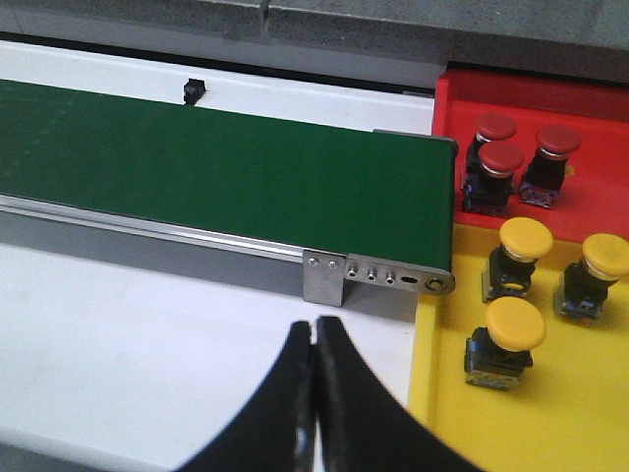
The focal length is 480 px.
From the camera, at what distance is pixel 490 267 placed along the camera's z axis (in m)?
0.399

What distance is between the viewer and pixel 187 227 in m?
0.378

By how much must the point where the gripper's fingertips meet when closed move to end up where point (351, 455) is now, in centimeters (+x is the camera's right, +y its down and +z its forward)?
(0.2, -0.2, -5.4)

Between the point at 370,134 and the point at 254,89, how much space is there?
233 mm

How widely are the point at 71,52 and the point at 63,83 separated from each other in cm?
7.5

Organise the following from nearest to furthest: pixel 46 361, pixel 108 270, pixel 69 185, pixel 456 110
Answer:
pixel 46 361, pixel 69 185, pixel 108 270, pixel 456 110

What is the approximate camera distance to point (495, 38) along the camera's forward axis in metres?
0.532

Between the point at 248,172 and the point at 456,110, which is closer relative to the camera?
the point at 248,172

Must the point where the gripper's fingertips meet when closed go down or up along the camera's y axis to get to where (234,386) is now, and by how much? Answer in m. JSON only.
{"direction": "down", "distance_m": 0.090}

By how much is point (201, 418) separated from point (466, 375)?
0.196 m

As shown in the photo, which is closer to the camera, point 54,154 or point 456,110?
point 54,154

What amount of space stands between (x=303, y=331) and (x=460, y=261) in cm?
36.4

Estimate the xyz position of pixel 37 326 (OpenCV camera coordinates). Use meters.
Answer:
(-0.224, 0.084, 0.400)

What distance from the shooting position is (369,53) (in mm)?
589

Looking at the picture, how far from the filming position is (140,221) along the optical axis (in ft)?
1.258

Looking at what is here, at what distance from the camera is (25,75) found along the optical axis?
64.4 cm

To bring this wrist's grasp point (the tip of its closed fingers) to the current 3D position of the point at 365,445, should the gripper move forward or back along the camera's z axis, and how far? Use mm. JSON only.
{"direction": "back", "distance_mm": 51}

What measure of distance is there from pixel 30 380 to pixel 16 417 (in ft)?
0.092

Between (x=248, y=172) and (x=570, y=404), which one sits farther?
(x=248, y=172)

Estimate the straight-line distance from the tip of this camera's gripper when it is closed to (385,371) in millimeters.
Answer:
275

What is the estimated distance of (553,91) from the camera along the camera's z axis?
1.868 ft

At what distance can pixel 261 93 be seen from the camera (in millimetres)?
620

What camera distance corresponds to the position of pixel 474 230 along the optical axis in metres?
0.432

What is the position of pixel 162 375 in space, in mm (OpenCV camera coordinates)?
(-114, 115, 372)

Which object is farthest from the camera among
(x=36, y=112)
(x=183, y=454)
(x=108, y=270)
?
(x=36, y=112)

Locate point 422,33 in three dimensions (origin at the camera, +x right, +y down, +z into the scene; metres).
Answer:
(0.125, -0.214, 0.548)

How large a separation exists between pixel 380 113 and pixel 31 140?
1.231 feet
